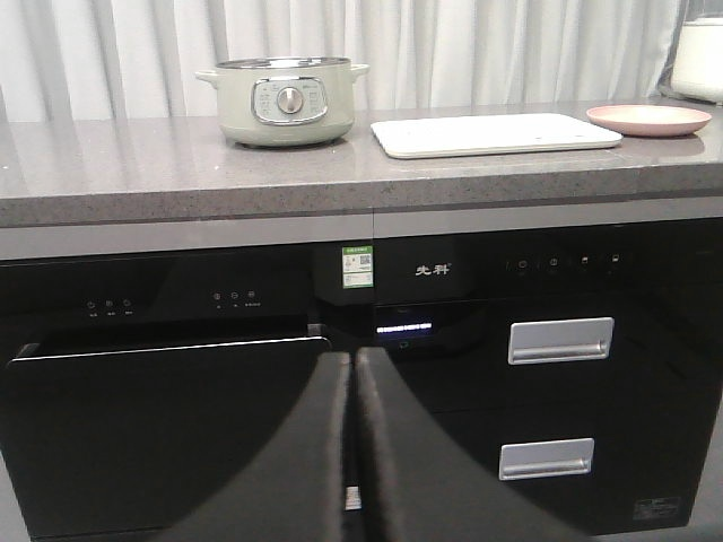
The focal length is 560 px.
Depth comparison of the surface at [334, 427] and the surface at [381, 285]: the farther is the surface at [381, 285].
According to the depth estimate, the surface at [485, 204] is 78.9 centimetres from the camera.
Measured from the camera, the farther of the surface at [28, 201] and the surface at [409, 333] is the surface at [409, 333].
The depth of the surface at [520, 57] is 132.8 centimetres.
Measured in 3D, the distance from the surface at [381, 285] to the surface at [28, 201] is 49.0 centimetres.
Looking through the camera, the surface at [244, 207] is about 76.0 centimetres away.
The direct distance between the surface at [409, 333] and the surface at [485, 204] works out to 23.1 centimetres.
